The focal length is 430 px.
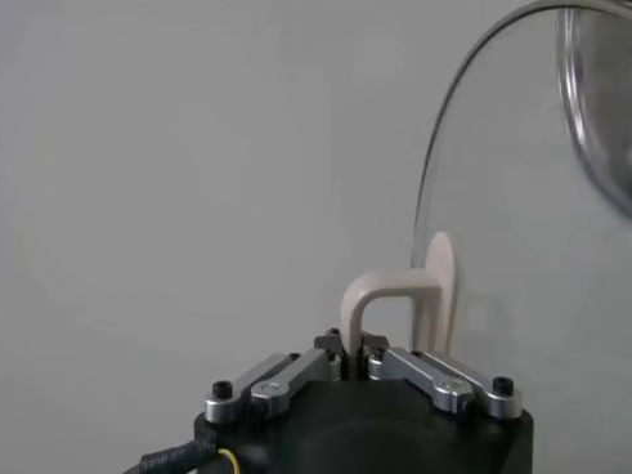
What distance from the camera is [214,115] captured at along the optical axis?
580mm

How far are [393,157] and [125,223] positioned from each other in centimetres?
39.8

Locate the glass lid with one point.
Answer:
[529,259]

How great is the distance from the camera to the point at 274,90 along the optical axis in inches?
22.01

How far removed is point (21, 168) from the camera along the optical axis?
2.077ft

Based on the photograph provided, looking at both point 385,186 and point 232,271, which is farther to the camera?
point 232,271

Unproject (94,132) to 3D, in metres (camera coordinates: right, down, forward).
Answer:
(-0.317, -0.150, 0.612)

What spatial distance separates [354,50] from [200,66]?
0.207 m

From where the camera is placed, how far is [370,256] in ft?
1.905

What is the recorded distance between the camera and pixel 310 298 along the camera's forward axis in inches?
23.84

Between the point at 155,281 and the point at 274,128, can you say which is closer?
the point at 274,128

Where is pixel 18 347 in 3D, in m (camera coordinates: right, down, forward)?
(-0.491, 0.182, 0.701)

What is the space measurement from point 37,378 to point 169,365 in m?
0.242

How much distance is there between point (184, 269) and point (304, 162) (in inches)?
9.38

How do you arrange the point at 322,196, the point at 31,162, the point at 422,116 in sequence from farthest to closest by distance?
the point at 31,162, the point at 322,196, the point at 422,116

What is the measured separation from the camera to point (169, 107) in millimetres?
589

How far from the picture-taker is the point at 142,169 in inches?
24.07

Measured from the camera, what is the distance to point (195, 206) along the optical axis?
60.9 cm
